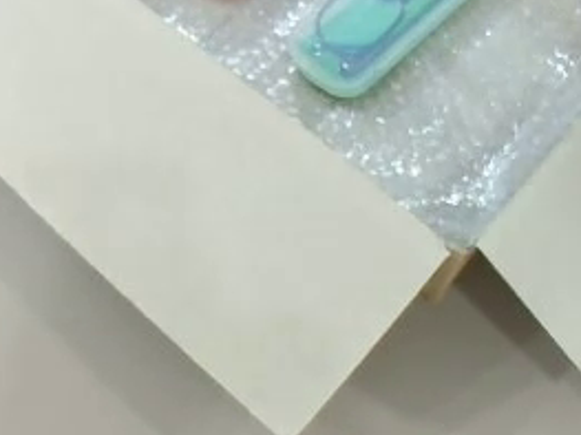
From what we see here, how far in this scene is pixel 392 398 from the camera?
44.9cm

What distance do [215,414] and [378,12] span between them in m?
0.266

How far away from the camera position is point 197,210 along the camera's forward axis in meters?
0.408

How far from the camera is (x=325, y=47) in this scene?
0.496 metres

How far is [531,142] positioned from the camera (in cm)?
46.6

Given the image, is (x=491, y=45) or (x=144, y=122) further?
(x=491, y=45)

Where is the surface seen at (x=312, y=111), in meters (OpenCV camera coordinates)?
(0.014, -0.067, 0.498)

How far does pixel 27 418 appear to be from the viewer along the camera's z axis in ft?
1.491

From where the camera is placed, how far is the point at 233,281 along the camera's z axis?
0.401 metres

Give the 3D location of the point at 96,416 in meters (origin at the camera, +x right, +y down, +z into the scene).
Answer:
(-0.116, 0.116, 0.454)

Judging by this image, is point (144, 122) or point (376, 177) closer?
point (144, 122)

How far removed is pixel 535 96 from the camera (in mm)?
495

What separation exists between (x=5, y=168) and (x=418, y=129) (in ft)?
0.818

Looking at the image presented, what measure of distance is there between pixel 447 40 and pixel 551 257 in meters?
0.195

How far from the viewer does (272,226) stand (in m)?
0.396

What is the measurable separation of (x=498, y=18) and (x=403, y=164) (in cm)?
12.9

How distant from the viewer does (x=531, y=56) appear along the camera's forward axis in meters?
0.506

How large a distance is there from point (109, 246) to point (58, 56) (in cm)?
11.4

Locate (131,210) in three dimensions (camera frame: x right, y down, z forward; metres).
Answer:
(-0.084, -0.004, 0.419)

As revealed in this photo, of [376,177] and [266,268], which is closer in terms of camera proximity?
[266,268]

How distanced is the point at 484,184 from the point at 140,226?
20.1cm
